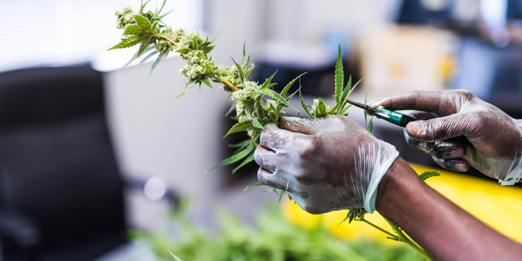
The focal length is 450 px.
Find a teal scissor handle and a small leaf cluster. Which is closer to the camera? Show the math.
Teal scissor handle: at (408, 119), depth ≈ 43.5 cm
Small leaf cluster: at (339, 95), depth ≈ 38.8 cm
Compare the depths: 38.8 < 43.5
Answer: small leaf cluster
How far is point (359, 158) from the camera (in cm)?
37.2
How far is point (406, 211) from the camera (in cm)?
35.6
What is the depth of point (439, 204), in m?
0.354
